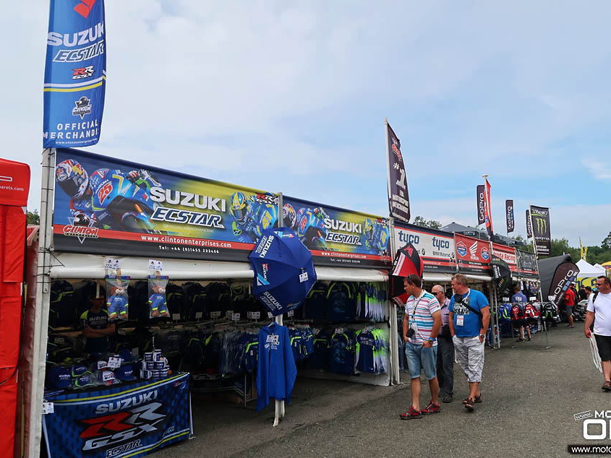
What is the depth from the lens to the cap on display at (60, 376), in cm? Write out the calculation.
Opposite edges: (46, 377), (72, 377)
Real size parallel to the image plane: about 25.7 cm
Size in the image = 72 - 46 = 26 px
Focal length: about 460 px
Depth = focal length * real size / size in the image = 460 * 25.7 / 26 = 454.7 cm
